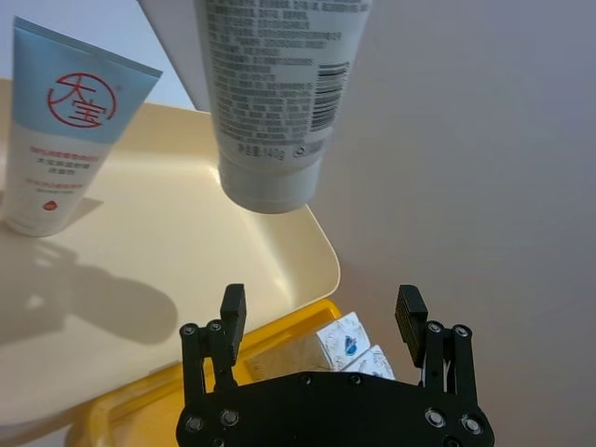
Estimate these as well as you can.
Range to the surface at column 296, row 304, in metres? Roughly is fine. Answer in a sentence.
The z-distance from the camera to the surface at column 296, row 304 is 0.42 metres.

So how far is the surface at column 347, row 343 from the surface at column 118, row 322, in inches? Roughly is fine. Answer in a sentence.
The actual distance between the surface at column 347, row 343 and the surface at column 118, row 322 is close to 8 inches.

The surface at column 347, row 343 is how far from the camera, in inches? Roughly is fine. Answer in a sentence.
The estimated depth of the surface at column 347, row 343 from the camera is 12 inches.

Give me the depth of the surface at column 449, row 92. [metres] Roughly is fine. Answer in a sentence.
The distance from the camera to the surface at column 449, row 92 is 0.33 metres.

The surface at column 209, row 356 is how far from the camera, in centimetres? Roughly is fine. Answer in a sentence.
The z-distance from the camera to the surface at column 209, row 356 is 14 centimetres.

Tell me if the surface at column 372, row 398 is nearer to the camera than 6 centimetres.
No

